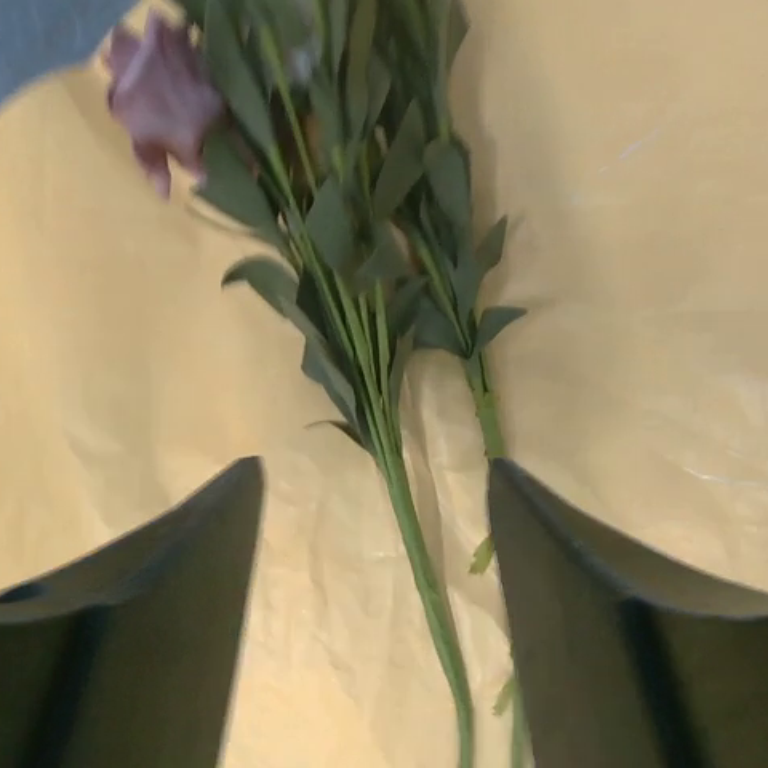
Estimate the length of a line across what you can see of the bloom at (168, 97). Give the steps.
Real span ≈ 3.0 cm
Edges: (120, 122), (206, 79)
Span in pixels = √((206 − 120)² + (122 − 79)²) = 96 px
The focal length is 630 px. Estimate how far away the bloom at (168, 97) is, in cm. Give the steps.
Depth = focal length × real span ÷ span in pixels = 630 × 3.0 ÷ 96 = 19.7 cm
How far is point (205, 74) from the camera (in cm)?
18.5
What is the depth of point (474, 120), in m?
0.22
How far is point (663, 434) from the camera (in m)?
0.20
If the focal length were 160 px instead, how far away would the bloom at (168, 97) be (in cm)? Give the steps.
Depth = focal length × real span ÷ span in pixels = 160 × 3.0 ÷ 96 = 5.0 cm
